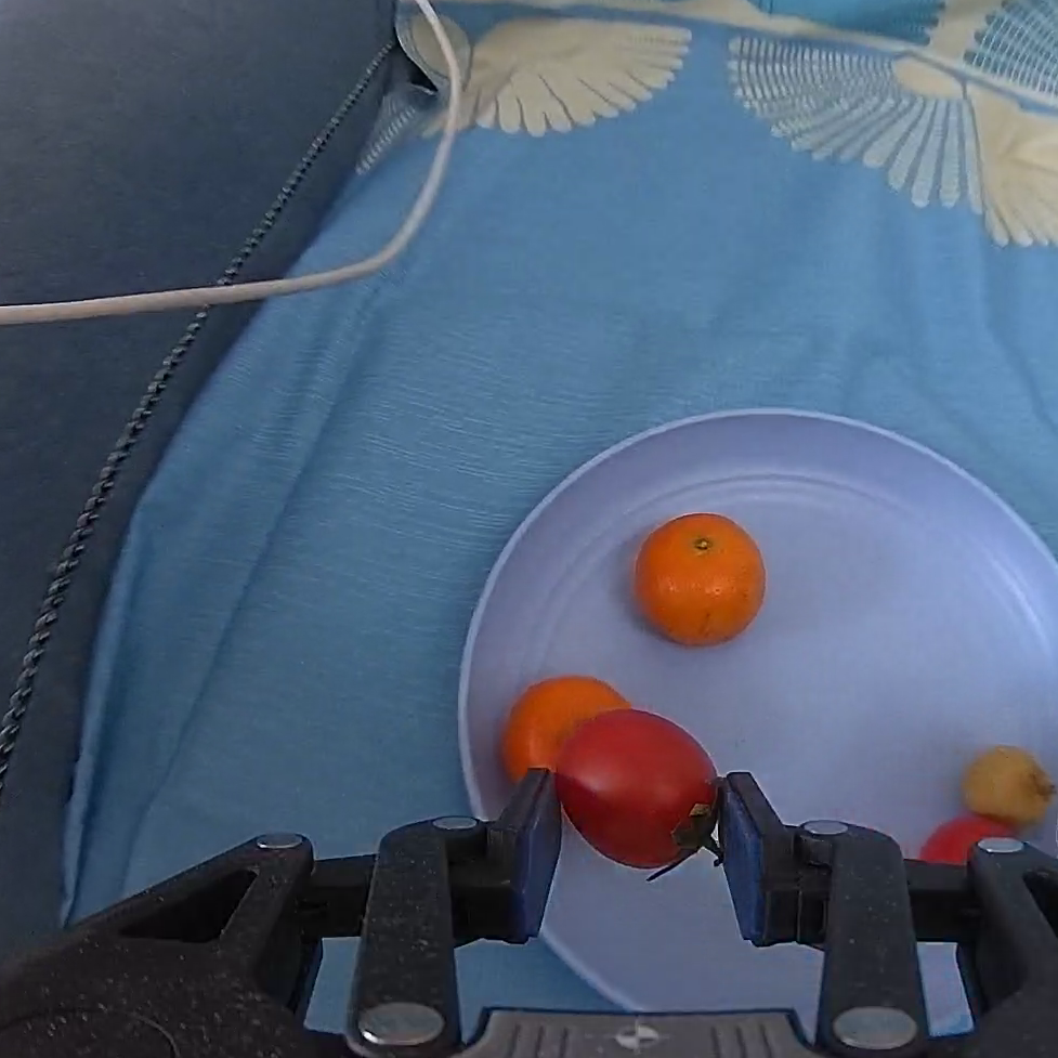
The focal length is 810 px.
[request] the red tomato how wide
I need it in centimeters. Tell me briefly.
[reply] 3.0cm, roughly.
[request] Given the plate and the red tomato, return the one farther from the camera. Tell me briefly.
[reply] The plate, I'd say.
[request] Range to the fan-patterned blue sheet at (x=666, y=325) in centimeters? Answer in a sentence.
[reply] The depth is 30.0cm.
